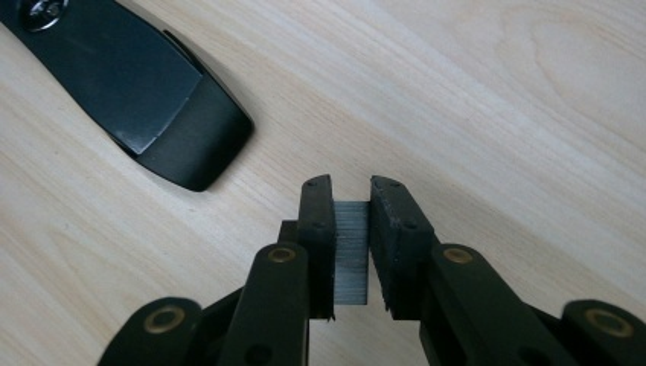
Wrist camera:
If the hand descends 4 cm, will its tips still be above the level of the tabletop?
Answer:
No.
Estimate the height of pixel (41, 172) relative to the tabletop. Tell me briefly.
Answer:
Its height is 0.0 cm.
